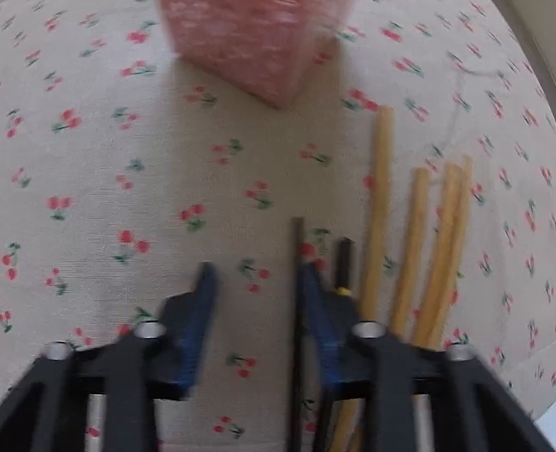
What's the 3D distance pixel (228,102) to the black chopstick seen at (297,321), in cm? 10.4cm
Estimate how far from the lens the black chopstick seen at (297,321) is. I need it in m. 0.128m
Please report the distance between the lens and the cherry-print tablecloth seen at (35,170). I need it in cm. 11.9cm
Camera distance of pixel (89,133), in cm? 12.6cm
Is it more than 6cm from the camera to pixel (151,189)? Yes
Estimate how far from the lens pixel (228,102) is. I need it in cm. 13.7cm
